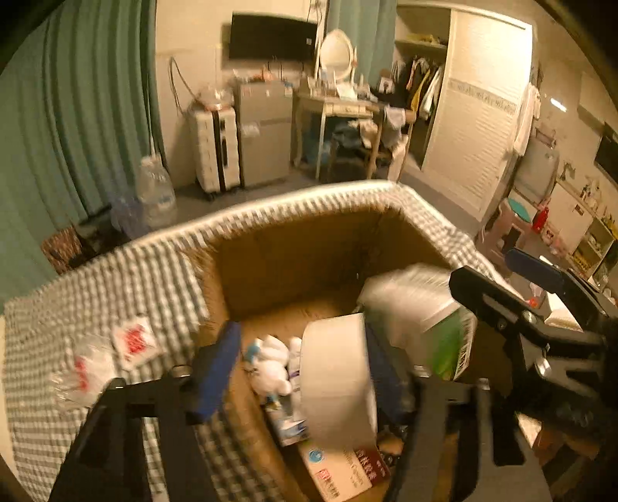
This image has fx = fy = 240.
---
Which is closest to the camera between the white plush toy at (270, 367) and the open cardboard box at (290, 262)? The white plush toy
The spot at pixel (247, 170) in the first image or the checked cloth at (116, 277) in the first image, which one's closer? The checked cloth at (116, 277) in the first image
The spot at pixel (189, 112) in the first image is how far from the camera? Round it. Approx. 133 cm
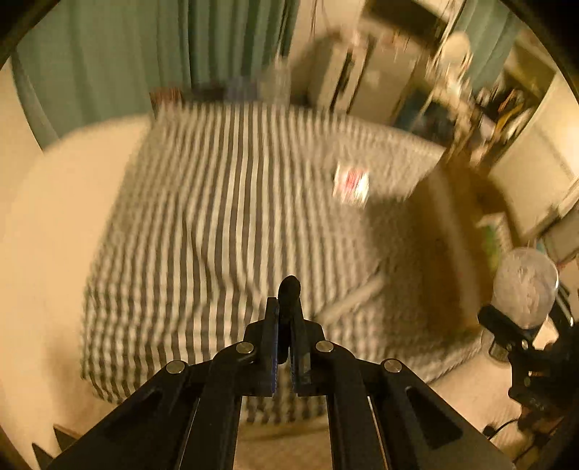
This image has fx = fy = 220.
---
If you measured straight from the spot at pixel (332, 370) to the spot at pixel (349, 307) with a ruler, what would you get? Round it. Approx. 24 cm
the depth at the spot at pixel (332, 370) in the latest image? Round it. Approx. 7 cm
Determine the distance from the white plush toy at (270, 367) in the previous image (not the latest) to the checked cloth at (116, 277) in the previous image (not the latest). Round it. Approx. 30 cm
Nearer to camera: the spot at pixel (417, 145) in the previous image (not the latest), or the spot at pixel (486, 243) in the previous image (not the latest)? The spot at pixel (486, 243) in the previous image (not the latest)
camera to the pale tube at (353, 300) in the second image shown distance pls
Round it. Approx. 30 cm
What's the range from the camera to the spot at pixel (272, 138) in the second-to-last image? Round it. Approx. 152 cm
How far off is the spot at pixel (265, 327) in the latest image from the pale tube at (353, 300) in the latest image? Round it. Approx. 24 cm
